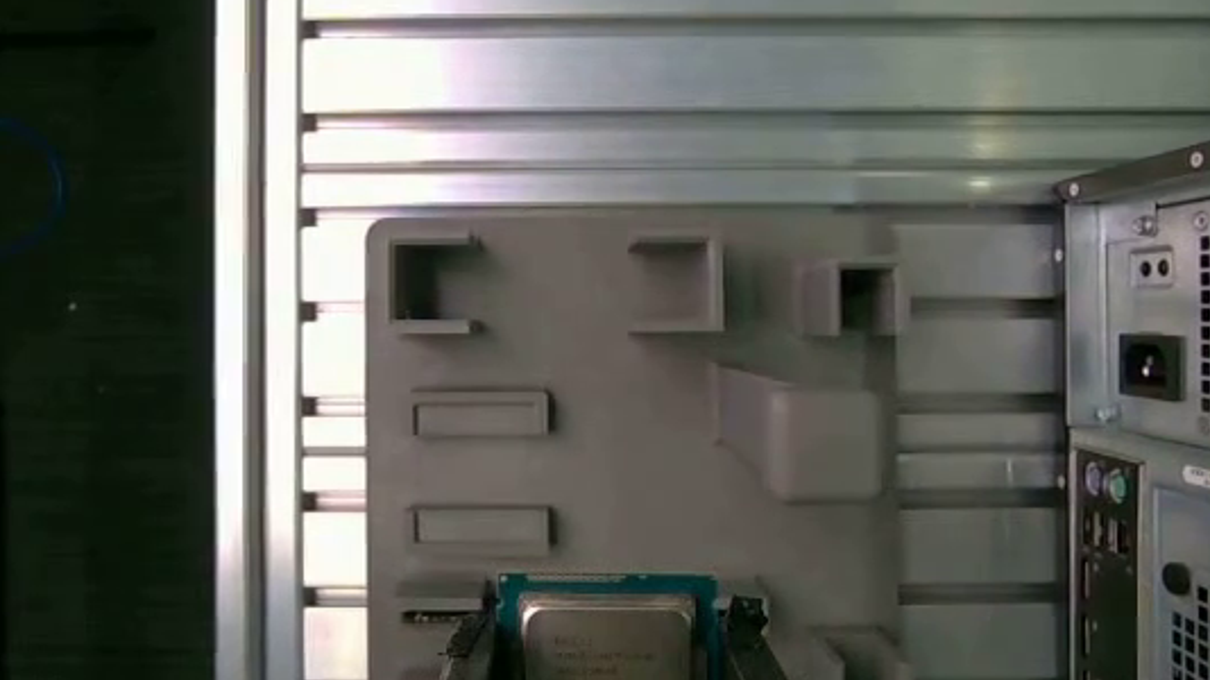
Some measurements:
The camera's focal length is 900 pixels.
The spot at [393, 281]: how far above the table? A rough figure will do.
4 cm.
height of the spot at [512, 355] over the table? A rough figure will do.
0 cm.
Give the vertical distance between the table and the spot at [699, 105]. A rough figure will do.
0 cm.
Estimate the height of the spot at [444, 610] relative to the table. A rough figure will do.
2 cm.
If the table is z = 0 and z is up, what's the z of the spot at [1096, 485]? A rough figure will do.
2 cm.
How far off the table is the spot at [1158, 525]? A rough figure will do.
6 cm.
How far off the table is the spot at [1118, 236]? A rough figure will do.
2 cm.
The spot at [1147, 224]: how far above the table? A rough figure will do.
4 cm.
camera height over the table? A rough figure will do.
38 cm.
